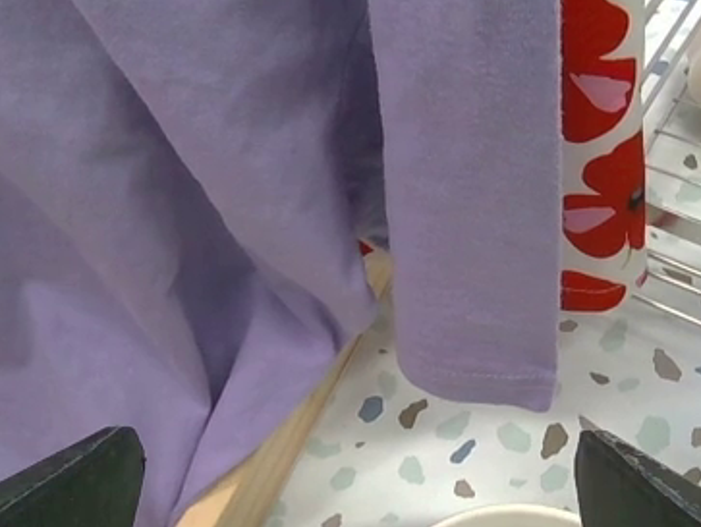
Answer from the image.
range delta the point at (280,435) minus the point at (275,10) (centimetres): 15
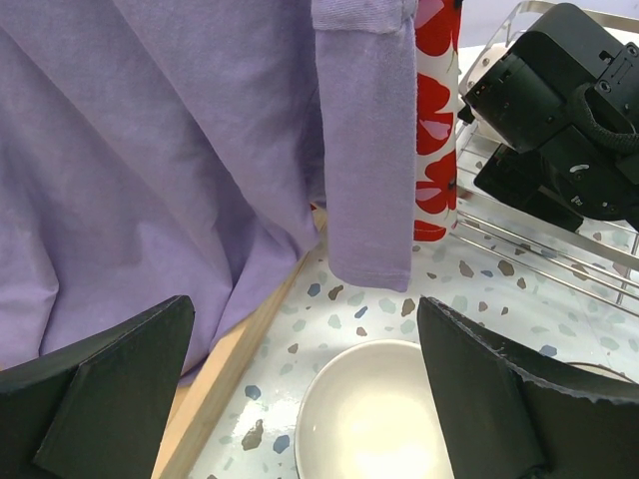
range delta the point at (283,306) minus the point at (308,407) (centimetres): 15
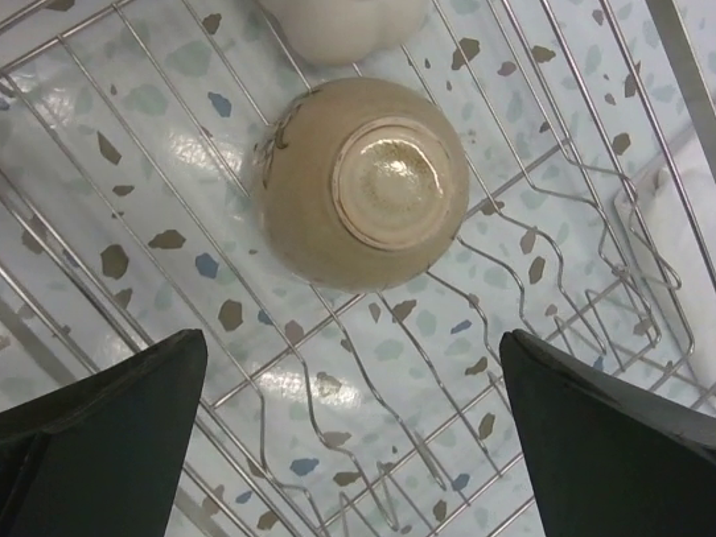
range delta the point at (410,429) minus the point at (75,500) (centimetres): 28
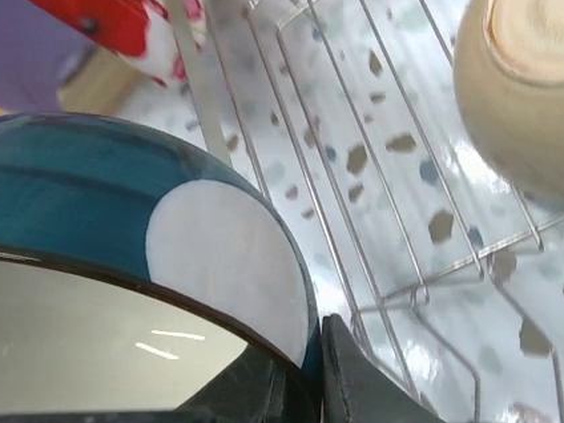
range delta the point at (294,28) minus the point at (311,358) (centimetres): 27
